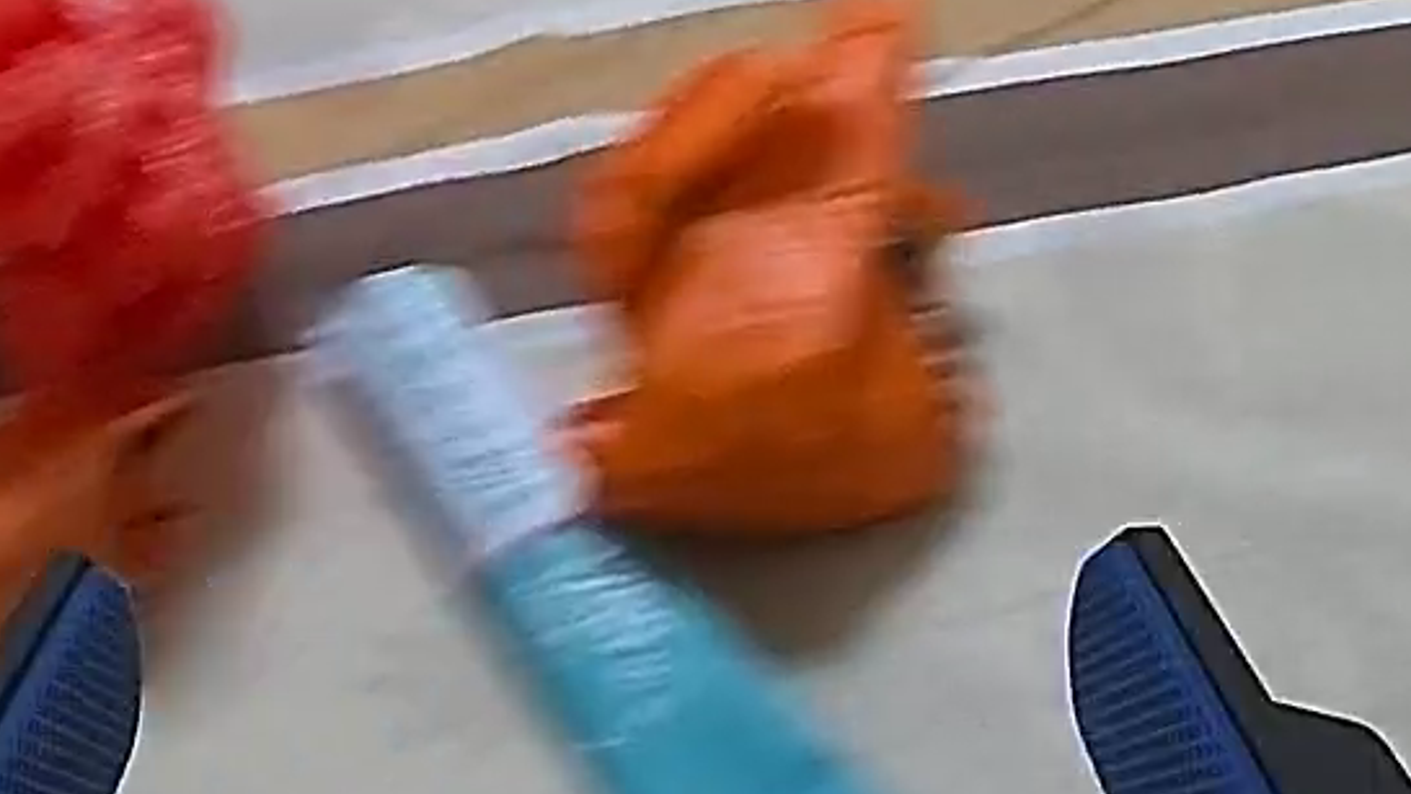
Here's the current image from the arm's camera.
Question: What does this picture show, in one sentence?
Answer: It shows a motion-blurred view between two blue-padded gripper fingers of a pale and teal tube, a crumpled orange item and a red item on a light surface with striped bands.

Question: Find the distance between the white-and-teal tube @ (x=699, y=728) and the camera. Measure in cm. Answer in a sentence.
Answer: It's 16.0 centimeters away.

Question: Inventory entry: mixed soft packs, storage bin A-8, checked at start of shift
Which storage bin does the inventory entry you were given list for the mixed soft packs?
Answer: The entry lists storage bin A-8.

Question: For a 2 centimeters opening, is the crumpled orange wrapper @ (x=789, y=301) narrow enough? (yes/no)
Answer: no

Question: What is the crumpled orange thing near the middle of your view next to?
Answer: It is next to the white-and-teal tube.

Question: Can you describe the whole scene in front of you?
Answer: A blurry view looks down on a pale surface crossed by brown and tan bands edged in white. A crumpled orange item sits near the middle beside a tube that is pale at one end and teal at the other, and a red, crinkled item is at the upper left. Two dark gripper fingers with ridged blue pads show at the lower left and lower right.

